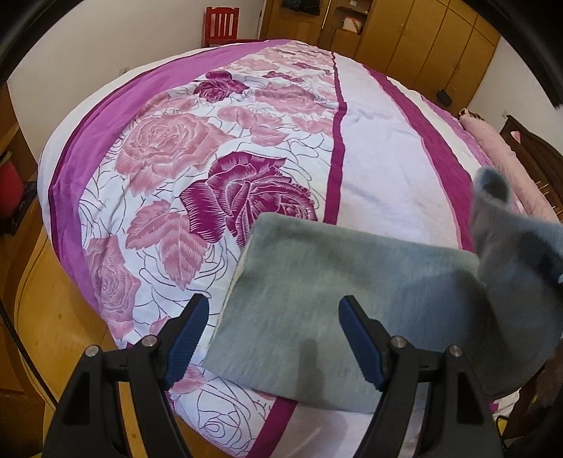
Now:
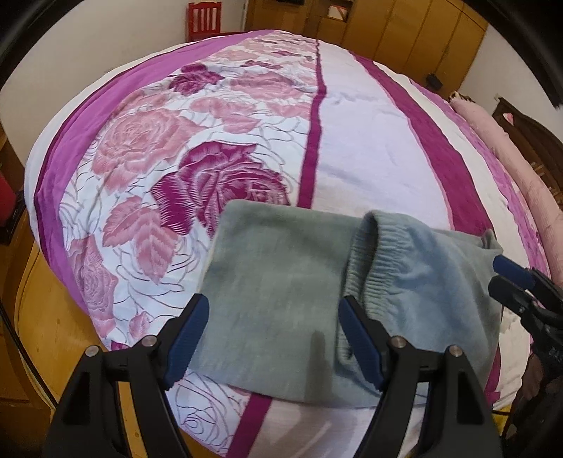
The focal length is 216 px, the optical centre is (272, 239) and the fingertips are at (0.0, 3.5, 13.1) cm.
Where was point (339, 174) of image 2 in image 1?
[360, 192]
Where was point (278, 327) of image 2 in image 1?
[304, 335]
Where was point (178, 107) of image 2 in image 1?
[205, 114]
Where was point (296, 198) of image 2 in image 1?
[323, 214]
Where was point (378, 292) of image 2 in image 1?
[392, 307]
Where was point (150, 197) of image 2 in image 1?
[179, 203]
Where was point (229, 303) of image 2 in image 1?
[257, 311]
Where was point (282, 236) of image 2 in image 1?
[309, 250]
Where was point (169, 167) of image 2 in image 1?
[198, 174]
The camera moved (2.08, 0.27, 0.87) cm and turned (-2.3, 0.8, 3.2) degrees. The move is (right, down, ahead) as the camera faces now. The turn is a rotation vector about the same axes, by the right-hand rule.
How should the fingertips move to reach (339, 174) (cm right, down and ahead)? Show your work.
In image 1: (360, 192)
Lens distortion: too large to triangulate
Depth ≈ 20.6 cm
Right of the camera ≈ 6.9 cm
Down from the camera ≈ -6.7 cm
Offset = (right, down, depth) - fingertips = (6.9, -6.7, 20.6) - (0.0, 3.5, 13.1) = (6.9, -10.2, 7.5) cm
Between the fingers? no
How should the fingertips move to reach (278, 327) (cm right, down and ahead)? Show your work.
In image 1: (304, 335)
Lens distortion: too large to triangulate
Depth ≈ 14.1 cm
Right of the camera ≈ 0.5 cm
Down from the camera ≈ 6.1 cm
Offset = (right, down, depth) - fingertips = (0.5, 6.1, 14.1) - (0.0, 3.5, 13.1) = (0.5, 2.6, 1.0) cm
Between the fingers? no
